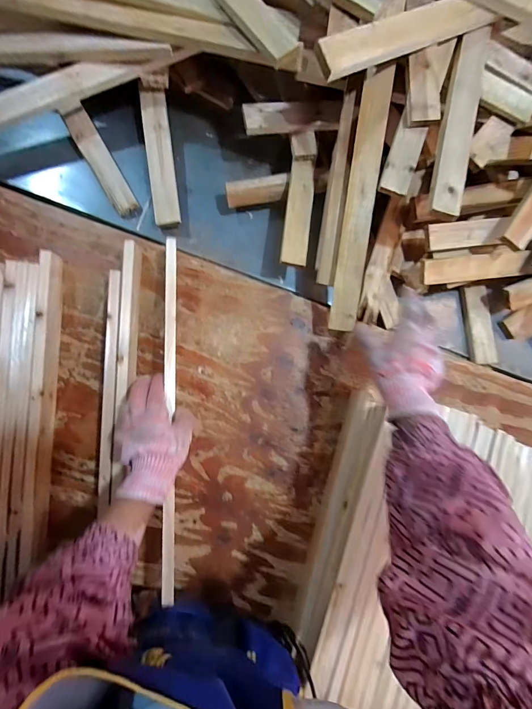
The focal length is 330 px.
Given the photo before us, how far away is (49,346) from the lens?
0.485 m

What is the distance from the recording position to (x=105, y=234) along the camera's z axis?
0.537m

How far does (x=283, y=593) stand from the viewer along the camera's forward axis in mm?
519

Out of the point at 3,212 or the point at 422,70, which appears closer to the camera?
the point at 422,70

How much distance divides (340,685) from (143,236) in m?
0.718

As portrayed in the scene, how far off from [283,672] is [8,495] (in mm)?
431

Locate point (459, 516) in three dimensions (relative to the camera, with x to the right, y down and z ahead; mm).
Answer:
(178, 149, 307)

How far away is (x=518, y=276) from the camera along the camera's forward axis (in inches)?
23.01

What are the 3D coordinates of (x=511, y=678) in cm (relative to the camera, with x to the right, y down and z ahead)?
(16.2, 21.4, 21.9)

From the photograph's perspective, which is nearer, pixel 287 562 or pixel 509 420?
pixel 287 562

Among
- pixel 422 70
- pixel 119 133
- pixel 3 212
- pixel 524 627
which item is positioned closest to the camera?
pixel 524 627

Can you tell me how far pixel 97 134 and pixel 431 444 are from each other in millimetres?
669

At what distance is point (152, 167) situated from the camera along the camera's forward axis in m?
0.544

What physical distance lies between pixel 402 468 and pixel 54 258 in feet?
1.861

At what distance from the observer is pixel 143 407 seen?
1.416 ft

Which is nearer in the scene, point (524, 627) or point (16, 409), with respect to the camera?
point (524, 627)

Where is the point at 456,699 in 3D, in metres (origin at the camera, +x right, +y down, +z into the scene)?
(0.128, 0.232, 0.224)

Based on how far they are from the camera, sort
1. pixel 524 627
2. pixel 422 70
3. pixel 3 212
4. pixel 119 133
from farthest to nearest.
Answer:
pixel 119 133, pixel 3 212, pixel 422 70, pixel 524 627

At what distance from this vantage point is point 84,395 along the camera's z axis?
51.4 cm

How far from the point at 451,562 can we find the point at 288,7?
0.718m

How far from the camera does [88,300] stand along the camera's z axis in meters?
0.527

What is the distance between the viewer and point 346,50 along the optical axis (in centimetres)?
40.1

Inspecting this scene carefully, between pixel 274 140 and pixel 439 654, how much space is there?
70.3cm
